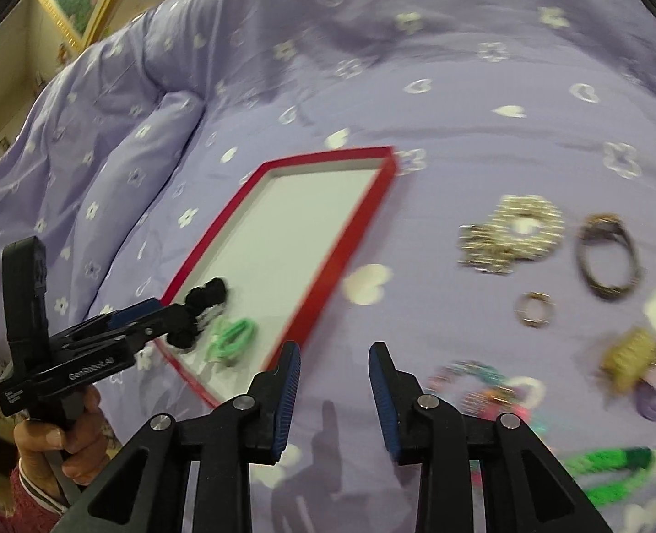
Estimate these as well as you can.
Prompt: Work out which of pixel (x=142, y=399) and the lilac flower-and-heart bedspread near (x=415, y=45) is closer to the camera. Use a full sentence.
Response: Between pixel (x=142, y=399) and the lilac flower-and-heart bedspread near (x=415, y=45), the one more in the foreground is pixel (x=142, y=399).

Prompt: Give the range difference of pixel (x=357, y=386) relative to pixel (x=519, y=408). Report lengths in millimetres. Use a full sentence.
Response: Pixel (x=357, y=386) sits deeper in the scene than pixel (x=519, y=408), by 55 millimetres.

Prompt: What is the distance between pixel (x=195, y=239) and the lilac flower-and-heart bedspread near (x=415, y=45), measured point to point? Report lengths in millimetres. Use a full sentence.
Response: Between pixel (x=195, y=239) and the lilac flower-and-heart bedspread near (x=415, y=45), the distance is 467 millimetres.

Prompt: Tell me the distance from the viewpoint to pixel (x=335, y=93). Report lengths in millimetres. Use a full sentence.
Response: The photo places pixel (x=335, y=93) at a depth of 409 millimetres.

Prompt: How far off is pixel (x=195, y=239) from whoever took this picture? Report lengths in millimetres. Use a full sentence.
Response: In camera coordinates, pixel (x=195, y=239) has a depth of 398 millimetres.

